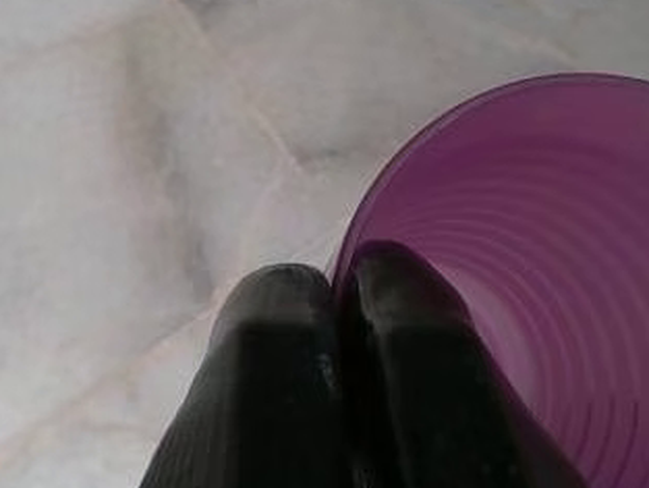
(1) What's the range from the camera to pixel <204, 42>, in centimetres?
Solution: 73.0 centimetres
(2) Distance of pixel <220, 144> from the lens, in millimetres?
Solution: 716 millimetres
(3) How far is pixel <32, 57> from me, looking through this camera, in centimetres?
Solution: 72.3 centimetres
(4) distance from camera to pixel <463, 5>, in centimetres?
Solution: 76.1 centimetres
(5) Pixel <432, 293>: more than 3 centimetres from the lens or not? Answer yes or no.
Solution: Yes
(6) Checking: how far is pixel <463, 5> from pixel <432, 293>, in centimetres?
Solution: 72.5 centimetres
